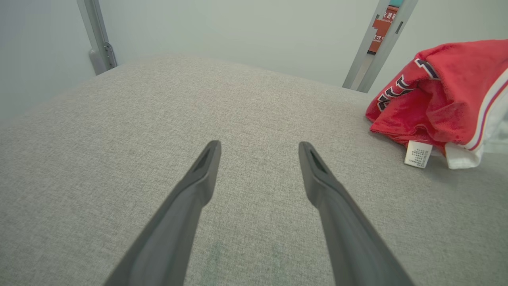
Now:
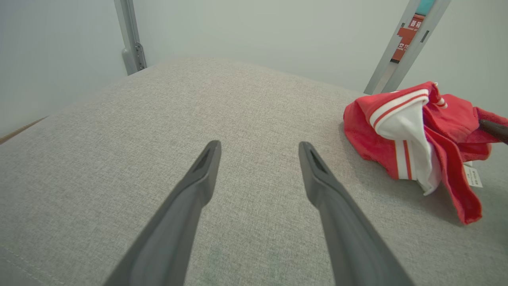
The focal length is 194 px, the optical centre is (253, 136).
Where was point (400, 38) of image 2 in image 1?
[375, 30]
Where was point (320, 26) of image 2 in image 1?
[295, 20]
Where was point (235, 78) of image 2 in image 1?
[206, 76]
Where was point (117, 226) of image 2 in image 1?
[64, 254]
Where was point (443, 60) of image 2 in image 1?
[418, 50]
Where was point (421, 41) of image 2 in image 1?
[396, 32]
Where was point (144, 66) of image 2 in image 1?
[114, 66]
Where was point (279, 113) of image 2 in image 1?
[251, 112]
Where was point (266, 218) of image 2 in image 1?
[235, 231]
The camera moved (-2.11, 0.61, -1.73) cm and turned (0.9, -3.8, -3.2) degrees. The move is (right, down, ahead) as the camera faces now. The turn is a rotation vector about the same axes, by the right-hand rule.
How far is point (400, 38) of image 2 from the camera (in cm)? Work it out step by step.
In image 1: (375, 30)
Lens distortion: small
Without the rotation = (375, 30) rotated by (-0.9, 3.8, 3.2) degrees = (399, 37)
Shift in x = 399 − 400 = -1 px, too small to triangulate
Depth by eye ≈ 58.1 cm
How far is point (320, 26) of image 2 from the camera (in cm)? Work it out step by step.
In image 1: (295, 20)
Lens distortion: small
Without the rotation = (295, 20) rotated by (-0.9, 3.8, 3.2) degrees = (315, 25)
Shift in x = 315 − 320 = -5 px, too small to triangulate
Depth by eye ≈ 63.0 cm
